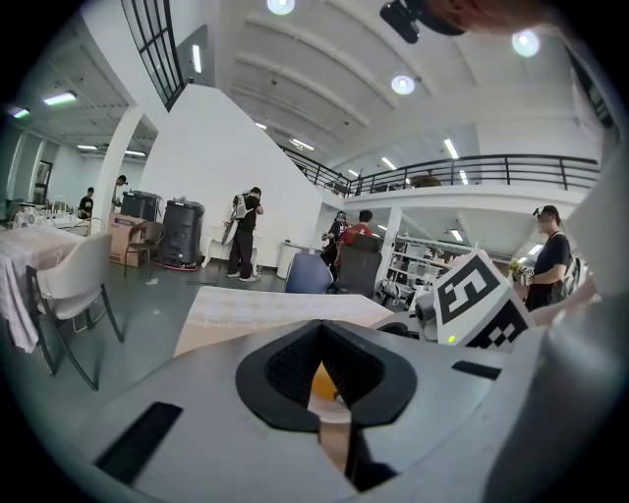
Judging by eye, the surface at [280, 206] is 9.6 ft from the camera.
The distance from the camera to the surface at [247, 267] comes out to 7.4 ft.
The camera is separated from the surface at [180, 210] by 5.2 ft.
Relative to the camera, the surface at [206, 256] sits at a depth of 7.2 ft.
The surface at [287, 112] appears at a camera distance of 15.4 ft.
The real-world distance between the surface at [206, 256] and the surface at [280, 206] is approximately 5.5 ft.
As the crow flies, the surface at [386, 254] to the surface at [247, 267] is 10.4 ft.
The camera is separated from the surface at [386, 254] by 11.7 ft.
